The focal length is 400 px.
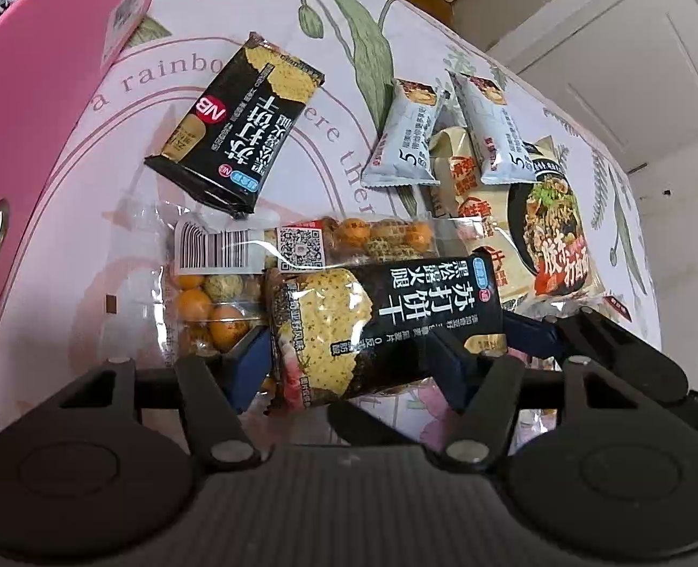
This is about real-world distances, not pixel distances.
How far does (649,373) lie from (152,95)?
0.29 metres

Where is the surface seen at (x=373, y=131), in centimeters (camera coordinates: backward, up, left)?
(-25.7, 10.2, -1.6)

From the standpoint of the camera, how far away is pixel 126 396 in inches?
3.01

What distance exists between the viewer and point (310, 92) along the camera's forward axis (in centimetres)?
22.4

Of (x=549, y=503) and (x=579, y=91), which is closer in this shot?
(x=549, y=503)

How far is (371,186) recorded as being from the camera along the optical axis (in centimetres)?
24.3

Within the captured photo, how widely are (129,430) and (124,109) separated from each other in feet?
0.58

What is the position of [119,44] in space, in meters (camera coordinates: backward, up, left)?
(-0.162, 0.126, 0.126)

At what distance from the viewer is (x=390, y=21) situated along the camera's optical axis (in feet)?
1.02

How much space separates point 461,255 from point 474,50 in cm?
31.4

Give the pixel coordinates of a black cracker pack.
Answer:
[396,324]

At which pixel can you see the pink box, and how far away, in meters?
(20, 135), 0.095 meters

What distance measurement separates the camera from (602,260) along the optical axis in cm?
38.2

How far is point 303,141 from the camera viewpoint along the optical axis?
0.737ft

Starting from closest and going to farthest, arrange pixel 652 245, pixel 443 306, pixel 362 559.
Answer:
pixel 362 559 → pixel 443 306 → pixel 652 245

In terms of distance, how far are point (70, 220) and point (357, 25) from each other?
0.879ft

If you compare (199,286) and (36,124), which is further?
(199,286)

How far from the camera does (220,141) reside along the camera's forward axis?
0.18 meters

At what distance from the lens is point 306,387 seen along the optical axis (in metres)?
0.15
